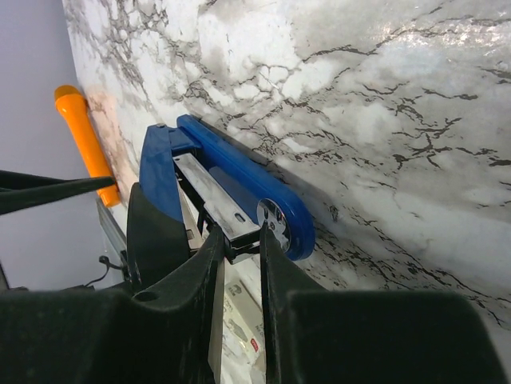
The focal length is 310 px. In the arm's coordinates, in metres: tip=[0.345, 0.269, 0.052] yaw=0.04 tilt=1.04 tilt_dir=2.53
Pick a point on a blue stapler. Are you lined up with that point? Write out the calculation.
Blue stapler: at (187, 160)
Spot straight below the gripper: (244, 235)
Offset right in the picture ≈ -0.075 m
Offset up in the picture ≈ 0.022 m
Picture right, in the arm's axes = (cos(yaw), sin(yaw)) = (cos(0.04), sin(0.04)) = (0.999, 0.040)
Picture up, in the arm's axes = (-sin(yaw), cos(yaw)) = (-0.040, 0.999)
Move = offset right × picture right + offset up × picture up = -0.075 × (0.999, 0.040) + 0.022 × (-0.040, 0.999) = (-0.076, 0.019) m
Target = tip + move = (0.345, 0.269) + (-0.076, 0.019) = (0.269, 0.288) m
Length of the move = √((-0.076)² + 0.019²) = 0.078 m
Lined up (within 0.02 m)? 0.078 ≥ 0.02, so no
